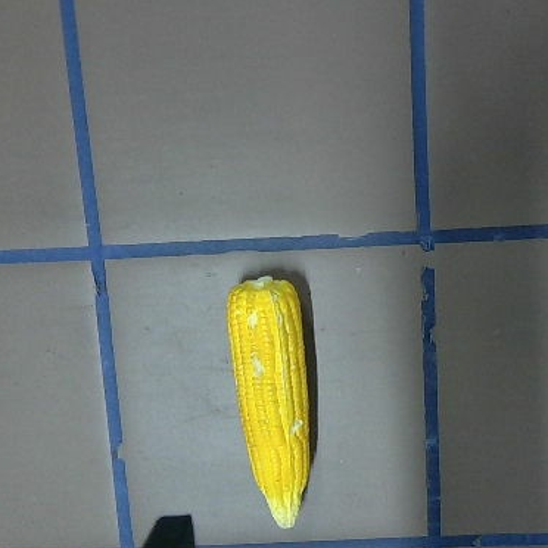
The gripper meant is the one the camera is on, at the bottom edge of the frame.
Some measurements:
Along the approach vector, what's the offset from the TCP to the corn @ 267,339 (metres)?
0.298 metres

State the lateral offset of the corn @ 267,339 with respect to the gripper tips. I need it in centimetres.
6.4 centimetres left

